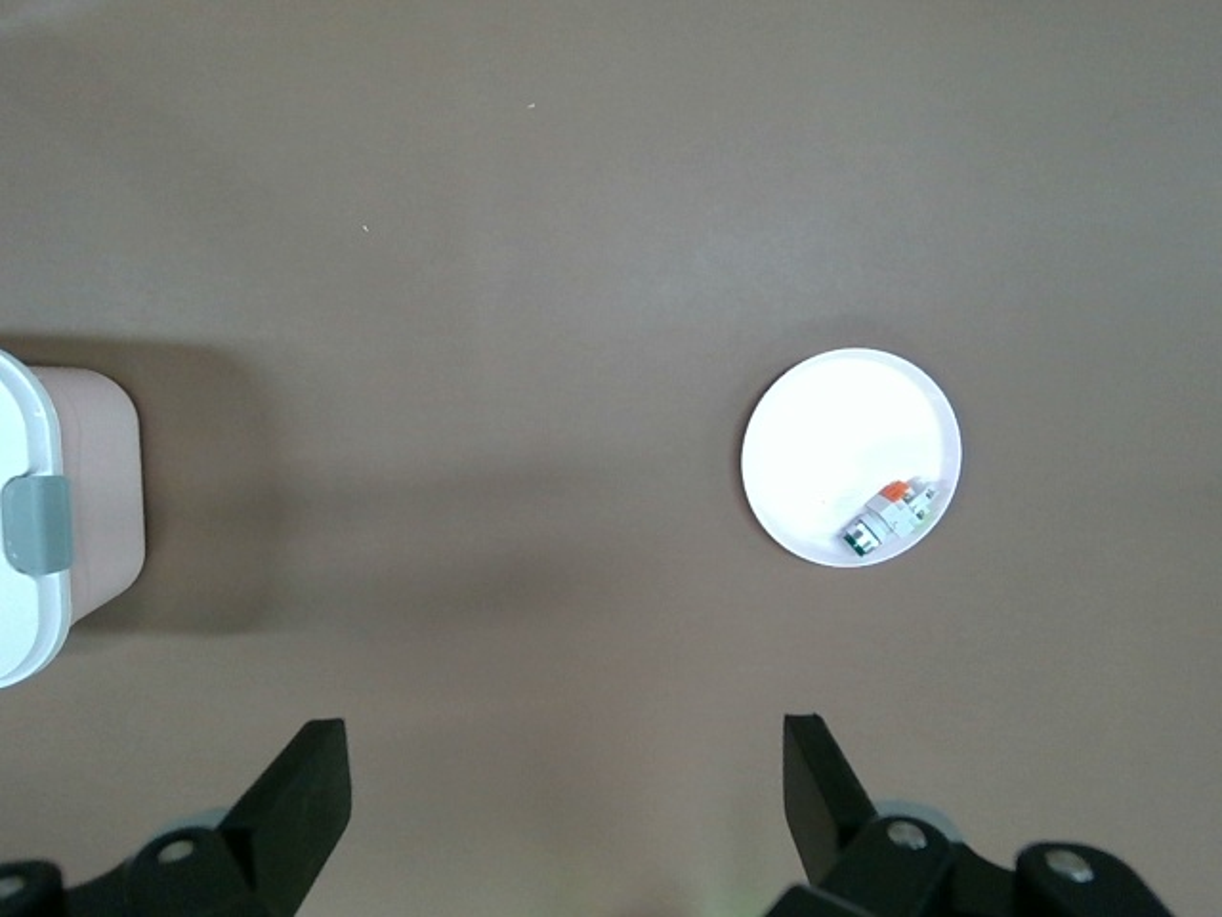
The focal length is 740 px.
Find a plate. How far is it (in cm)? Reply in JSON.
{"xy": [854, 421], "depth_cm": 62.5}
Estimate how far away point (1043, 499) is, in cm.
64.0
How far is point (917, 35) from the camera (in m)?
0.58
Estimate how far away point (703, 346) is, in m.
0.62
